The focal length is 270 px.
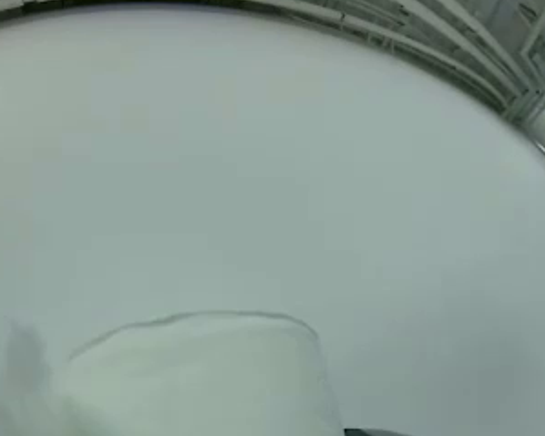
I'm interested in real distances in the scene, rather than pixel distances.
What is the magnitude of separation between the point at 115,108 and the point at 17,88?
21.5 cm

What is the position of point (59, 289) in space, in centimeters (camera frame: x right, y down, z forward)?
(-15.2, 4.3, 15.5)

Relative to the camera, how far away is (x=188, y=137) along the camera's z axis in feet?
1.101

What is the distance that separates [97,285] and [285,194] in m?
0.209

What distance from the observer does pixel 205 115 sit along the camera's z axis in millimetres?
388

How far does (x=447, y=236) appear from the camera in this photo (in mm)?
383

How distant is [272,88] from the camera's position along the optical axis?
21.34 inches

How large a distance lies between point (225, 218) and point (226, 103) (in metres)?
0.260

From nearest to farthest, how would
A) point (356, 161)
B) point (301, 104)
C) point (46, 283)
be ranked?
point (46, 283), point (356, 161), point (301, 104)

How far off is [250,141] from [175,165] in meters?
0.116

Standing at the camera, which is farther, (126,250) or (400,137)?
(400,137)

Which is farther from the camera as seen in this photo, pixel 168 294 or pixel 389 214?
pixel 389 214

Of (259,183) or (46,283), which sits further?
(259,183)

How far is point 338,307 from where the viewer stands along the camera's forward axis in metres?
0.225

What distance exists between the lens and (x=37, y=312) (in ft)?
0.451

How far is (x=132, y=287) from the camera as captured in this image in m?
0.176

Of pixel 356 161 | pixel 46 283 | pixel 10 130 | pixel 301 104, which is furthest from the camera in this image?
pixel 301 104

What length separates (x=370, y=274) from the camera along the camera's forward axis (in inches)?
10.51

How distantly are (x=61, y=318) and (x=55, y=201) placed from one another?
122 mm

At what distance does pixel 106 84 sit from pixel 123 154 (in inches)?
8.45

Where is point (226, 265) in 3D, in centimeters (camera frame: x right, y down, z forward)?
(-3.6, 3.7, 21.7)

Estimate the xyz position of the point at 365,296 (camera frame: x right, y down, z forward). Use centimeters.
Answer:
(8.6, 6.7, 24.5)

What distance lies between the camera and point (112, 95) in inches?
14.75
